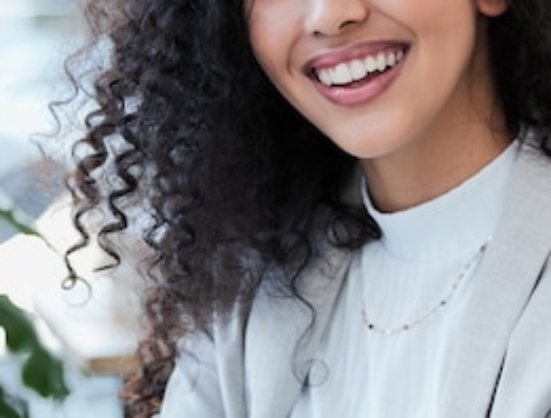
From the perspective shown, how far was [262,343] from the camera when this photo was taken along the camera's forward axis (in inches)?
59.7

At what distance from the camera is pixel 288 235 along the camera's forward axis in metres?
1.56

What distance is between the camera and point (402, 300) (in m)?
1.48

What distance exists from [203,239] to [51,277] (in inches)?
38.0

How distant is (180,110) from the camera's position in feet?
5.17

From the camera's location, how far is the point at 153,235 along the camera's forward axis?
1.62 metres

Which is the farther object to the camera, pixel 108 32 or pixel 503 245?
pixel 108 32

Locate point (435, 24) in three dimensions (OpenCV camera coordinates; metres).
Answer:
(0.12, -0.14, 1.40)

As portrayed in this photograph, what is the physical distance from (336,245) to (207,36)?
0.66 ft

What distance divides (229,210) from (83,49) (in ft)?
0.64

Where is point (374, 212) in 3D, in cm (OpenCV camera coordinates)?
(8, 0, 152)

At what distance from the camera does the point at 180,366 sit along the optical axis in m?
1.58

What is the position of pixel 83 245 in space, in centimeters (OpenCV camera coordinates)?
(-16, 3, 162)

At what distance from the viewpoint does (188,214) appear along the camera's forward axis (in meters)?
1.59

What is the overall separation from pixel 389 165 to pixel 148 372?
0.30 m

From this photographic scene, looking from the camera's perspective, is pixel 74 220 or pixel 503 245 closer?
pixel 503 245

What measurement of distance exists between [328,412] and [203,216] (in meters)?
0.21

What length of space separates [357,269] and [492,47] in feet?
0.69

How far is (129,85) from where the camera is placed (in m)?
1.59

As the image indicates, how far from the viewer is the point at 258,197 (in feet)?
5.17
